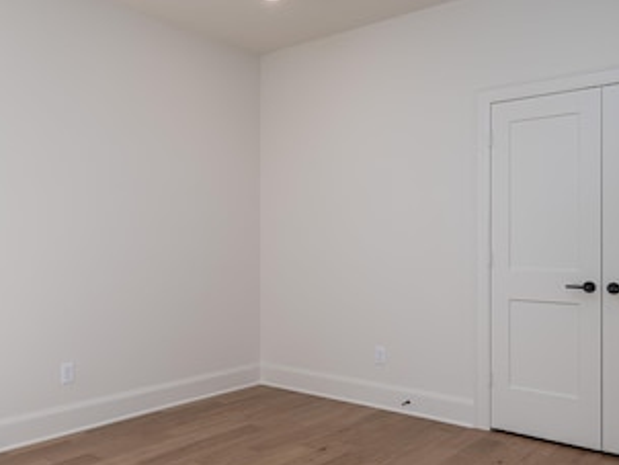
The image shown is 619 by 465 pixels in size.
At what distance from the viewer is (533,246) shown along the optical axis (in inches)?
157

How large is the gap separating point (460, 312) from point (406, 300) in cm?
39

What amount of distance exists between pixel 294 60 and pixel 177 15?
3.72 feet

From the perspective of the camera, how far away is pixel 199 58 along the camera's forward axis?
473 centimetres

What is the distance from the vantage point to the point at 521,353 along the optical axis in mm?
4024

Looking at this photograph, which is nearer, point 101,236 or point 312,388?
point 101,236

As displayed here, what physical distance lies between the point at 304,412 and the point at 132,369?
1249 millimetres

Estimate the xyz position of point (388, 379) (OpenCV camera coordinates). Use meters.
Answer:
(0.54, 1.06, 4.55)

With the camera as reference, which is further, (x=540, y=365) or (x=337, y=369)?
(x=337, y=369)

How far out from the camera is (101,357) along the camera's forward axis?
3.98 meters

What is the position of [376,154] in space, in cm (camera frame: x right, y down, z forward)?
(47, -58, 463)

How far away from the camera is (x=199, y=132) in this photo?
4.72m

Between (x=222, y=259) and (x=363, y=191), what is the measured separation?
48.9 inches

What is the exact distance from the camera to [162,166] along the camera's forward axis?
174 inches

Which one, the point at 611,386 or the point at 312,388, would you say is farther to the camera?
the point at 312,388

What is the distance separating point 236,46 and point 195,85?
0.59 metres

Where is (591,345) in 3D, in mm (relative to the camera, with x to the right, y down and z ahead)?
(1608, 652, 3788)

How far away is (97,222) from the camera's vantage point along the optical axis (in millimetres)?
3969

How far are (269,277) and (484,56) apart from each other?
7.83 feet

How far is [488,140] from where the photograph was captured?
4127 mm

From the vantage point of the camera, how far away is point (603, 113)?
12.3ft
